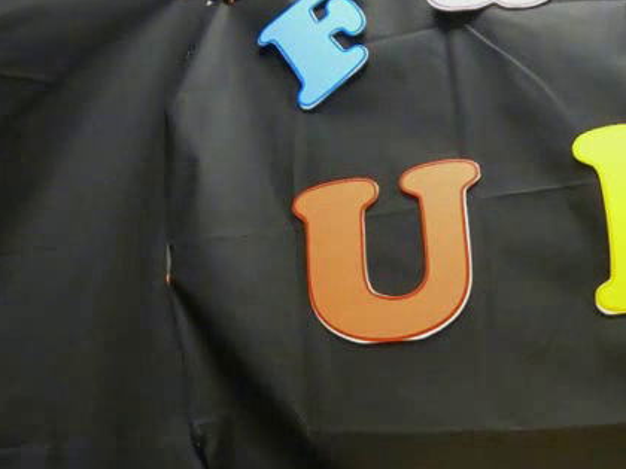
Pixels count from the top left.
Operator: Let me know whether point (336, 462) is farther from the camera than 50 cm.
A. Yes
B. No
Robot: A
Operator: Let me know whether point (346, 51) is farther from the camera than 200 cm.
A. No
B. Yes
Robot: A
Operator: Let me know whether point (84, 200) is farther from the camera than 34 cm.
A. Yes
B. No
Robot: A
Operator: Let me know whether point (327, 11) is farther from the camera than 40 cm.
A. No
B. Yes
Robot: B
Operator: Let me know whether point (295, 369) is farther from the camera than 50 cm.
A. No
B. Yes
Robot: B
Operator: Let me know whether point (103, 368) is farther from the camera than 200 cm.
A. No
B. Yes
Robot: A
